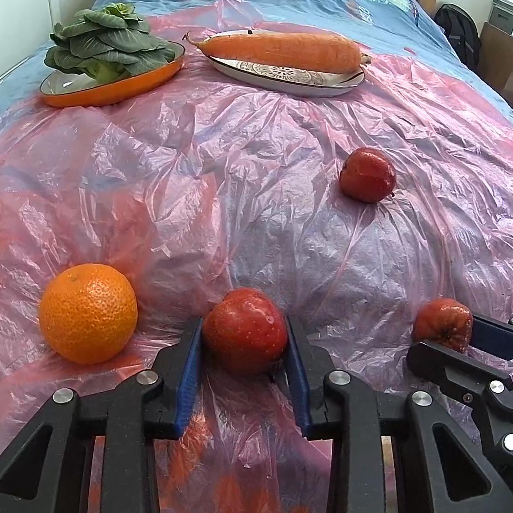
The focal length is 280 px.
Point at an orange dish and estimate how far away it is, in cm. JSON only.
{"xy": [64, 98], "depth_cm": 19.9}
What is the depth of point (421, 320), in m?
0.116
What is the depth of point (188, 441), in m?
0.088
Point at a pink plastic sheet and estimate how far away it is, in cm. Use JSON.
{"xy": [239, 169], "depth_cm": 15.9}
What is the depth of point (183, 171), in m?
0.153
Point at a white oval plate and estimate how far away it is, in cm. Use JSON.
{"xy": [285, 79], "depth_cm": 22.9}
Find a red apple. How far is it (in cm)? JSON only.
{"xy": [245, 331], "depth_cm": 9.7}
